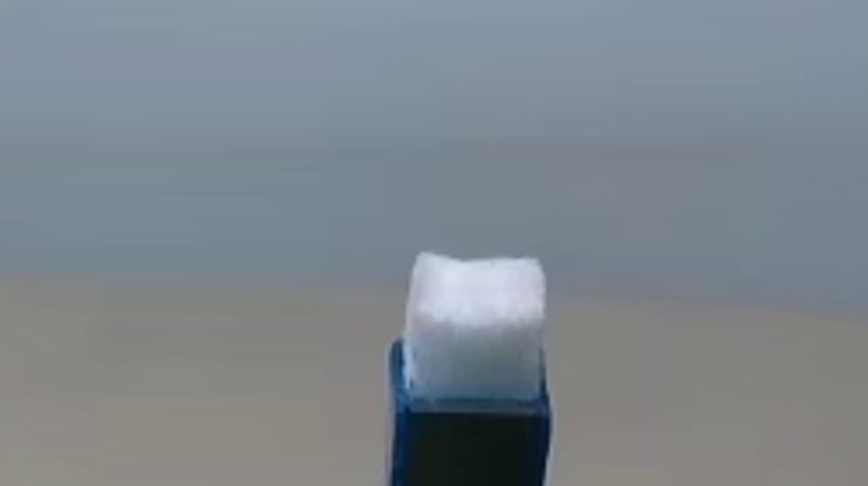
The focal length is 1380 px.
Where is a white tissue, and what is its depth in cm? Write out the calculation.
Position in the image: (474, 309)
Endpoints: (470, 395), (477, 259)
Span in the image = √((477 - 470)² + (395 - 259)²) = 136 px
Actual span ≈ 1.2 cm
Depth = focal length · actual span / span in the image = 1380 · 1.2 / 136 = 12.2 cm
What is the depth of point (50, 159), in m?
1.58
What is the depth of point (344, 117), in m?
1.46
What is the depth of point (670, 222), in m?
1.39
